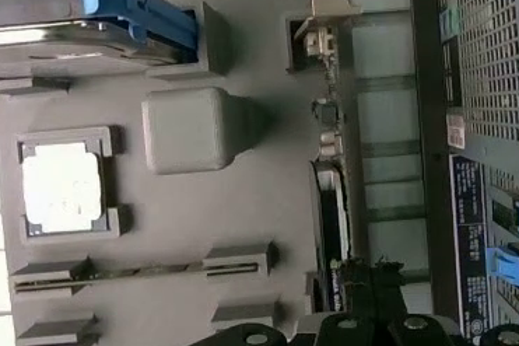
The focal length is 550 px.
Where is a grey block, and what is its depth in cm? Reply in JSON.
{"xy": [199, 128], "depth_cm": 18.9}
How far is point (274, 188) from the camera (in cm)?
32.8
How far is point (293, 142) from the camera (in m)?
0.33
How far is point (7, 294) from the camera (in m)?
0.33
